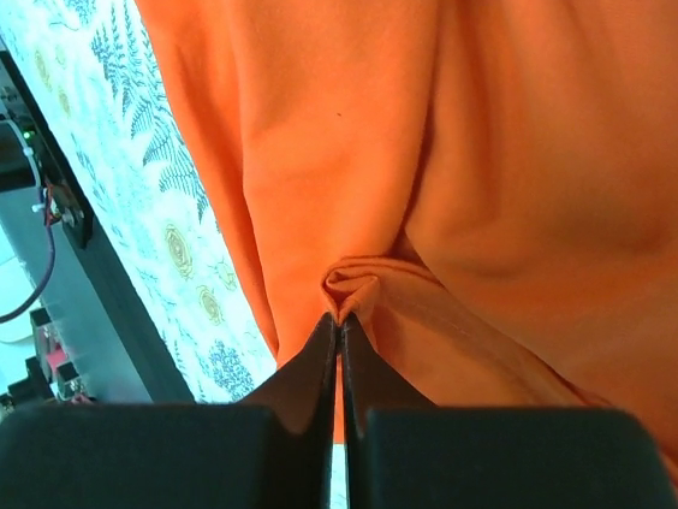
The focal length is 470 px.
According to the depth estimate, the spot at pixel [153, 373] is 17.1 in from the camera.
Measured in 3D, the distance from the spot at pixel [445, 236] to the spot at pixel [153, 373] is 15.2 in.
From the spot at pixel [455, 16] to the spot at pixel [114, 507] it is 4.2 in.
